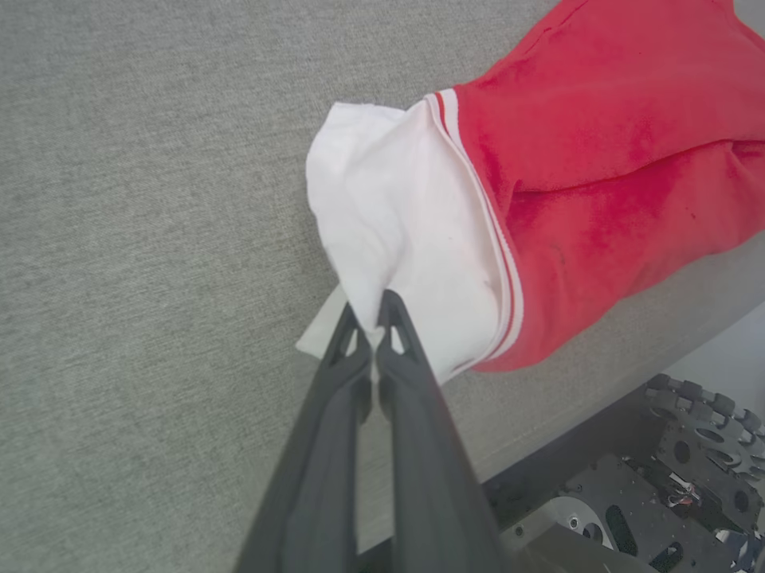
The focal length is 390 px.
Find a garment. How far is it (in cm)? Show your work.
Pixel: (604, 160)
Opposite edges: (523, 38), (639, 291)
Size in the image = sqrt((639 - 523)**2 + (291 - 38)**2) = 278 px
Physical size ~ 15.9 cm
Depth = focal length * physical size / size in the image = 390 * 15.9 / 278 = 22.3 cm
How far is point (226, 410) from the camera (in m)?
0.156
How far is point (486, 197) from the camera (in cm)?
17.5
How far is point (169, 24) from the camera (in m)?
0.178
